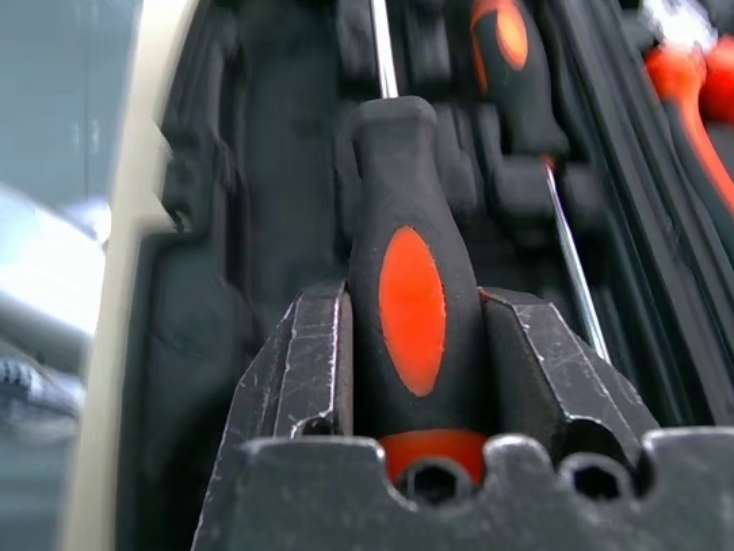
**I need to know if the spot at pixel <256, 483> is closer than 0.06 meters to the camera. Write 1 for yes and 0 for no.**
1

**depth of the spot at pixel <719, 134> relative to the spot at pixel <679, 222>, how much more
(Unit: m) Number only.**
0.030

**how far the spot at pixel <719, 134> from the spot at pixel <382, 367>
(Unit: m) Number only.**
0.166

